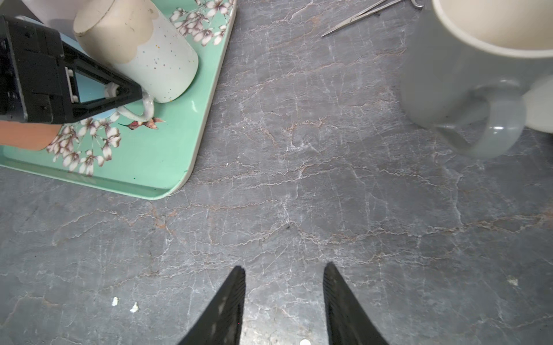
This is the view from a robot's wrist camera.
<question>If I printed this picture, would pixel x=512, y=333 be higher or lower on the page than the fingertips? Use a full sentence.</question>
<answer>Pixel x=512, y=333 is lower in the picture.</answer>
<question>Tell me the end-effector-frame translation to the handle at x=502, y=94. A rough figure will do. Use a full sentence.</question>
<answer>The hand-frame displacement from the fingertips to the handle at x=502, y=94 is 0.11 metres to the right, 0.07 metres up and 0.04 metres forward.</answer>
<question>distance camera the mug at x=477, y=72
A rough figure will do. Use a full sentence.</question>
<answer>The mug at x=477, y=72 appears at a camera distance of 0.10 metres.</answer>
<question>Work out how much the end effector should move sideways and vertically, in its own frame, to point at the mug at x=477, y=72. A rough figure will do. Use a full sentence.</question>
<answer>The in-plane displacement from the gripper axis to the mug at x=477, y=72 amounts to 0.10 metres to the right and 0.08 metres up.</answer>
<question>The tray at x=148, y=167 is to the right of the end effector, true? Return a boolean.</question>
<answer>false</answer>
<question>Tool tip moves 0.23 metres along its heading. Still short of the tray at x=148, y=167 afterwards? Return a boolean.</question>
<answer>false</answer>
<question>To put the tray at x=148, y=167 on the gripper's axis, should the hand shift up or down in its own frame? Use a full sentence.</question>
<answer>To aim directly at the tray at x=148, y=167, the end effector must shift, in its own frame, down.</answer>
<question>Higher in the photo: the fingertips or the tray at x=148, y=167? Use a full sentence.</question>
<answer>In the photo, the tray at x=148, y=167 appears higher than the fingertips.</answer>
